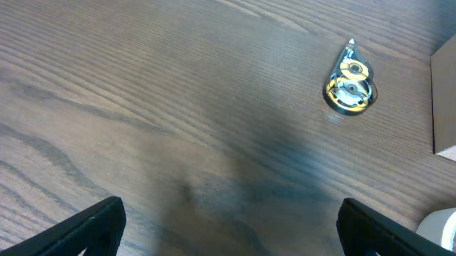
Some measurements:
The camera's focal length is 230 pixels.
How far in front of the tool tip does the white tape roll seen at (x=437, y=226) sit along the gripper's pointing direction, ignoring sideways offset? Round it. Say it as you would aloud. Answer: four centimetres
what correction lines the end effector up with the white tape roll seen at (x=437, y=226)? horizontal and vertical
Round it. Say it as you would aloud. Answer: right fourteen centimetres, then down six centimetres
